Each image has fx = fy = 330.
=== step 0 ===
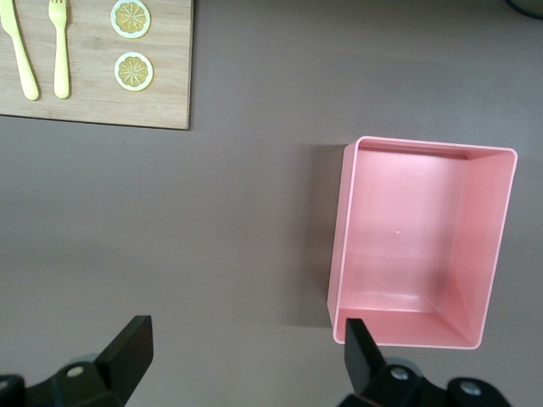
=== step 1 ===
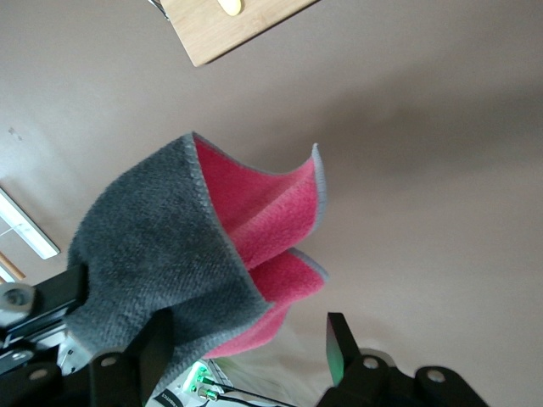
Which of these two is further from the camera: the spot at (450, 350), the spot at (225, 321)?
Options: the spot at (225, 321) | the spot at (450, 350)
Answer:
the spot at (450, 350)
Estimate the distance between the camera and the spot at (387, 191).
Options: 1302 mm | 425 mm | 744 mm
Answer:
425 mm
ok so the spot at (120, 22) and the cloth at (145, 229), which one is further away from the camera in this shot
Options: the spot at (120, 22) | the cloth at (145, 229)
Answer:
the spot at (120, 22)
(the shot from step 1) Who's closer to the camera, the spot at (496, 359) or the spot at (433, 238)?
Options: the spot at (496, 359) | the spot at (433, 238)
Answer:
the spot at (433, 238)
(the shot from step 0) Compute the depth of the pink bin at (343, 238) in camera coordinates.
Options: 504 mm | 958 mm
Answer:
504 mm
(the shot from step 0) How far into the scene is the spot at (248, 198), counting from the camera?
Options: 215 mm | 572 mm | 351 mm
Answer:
572 mm
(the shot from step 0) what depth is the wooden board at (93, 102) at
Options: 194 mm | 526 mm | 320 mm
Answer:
526 mm
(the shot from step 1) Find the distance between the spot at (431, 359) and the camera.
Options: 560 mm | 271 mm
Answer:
560 mm
